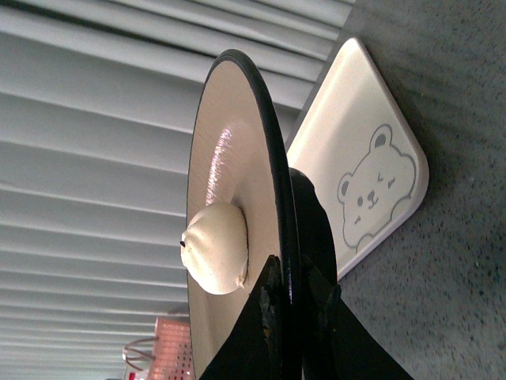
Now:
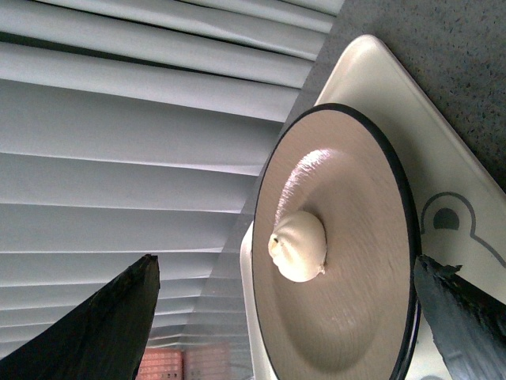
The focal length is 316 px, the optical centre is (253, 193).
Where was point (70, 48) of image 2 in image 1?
[157, 41]
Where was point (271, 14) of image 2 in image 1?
[295, 25]
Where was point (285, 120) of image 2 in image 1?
[302, 107]
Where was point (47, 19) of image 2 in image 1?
[148, 21]
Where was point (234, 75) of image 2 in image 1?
[266, 68]
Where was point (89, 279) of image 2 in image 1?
[133, 238]
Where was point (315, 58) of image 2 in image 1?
[325, 59]
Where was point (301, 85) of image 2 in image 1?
[315, 80]
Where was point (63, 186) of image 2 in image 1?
[131, 147]
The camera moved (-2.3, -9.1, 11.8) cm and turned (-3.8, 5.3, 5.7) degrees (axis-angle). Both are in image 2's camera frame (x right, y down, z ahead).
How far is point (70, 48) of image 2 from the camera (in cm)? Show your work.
Same point in image 1: (157, 41)
Lens distortion: small
With the camera's turn undone = (157, 41) rotated by (3.8, -5.3, -5.7) degrees = (103, 21)
Shift in x = 103 − 70 = 33 px
Pixels from centre = 103 − 253 = -150 px
Depth = (focal length × move right − pixels from centre × move ahead) / shift = (316 × (-2.3) − (-150) × 11.8) / 33 = (-726.8 − (-1770)) / 33 = 1043.2 / 33 = 31.6 cm
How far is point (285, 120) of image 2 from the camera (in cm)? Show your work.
Same point in image 1: (302, 107)
Lens distortion: small
With the camera's turn undone = (302, 107) rotated by (3.8, -5.3, -5.7) degrees = (263, 82)
Shift in y = 82 − 120 = -38 px
Pixels from centre = 82 − 193 = -111 px
Depth = (focal length × move down − pixels from centre × move ahead) / shift = (316 × (-9.1) − (-111) × 11.8) / (-38) = (-2875.6 − (-1309.8)) / (-38) = -1565.8 / (-38) = 41.2 cm
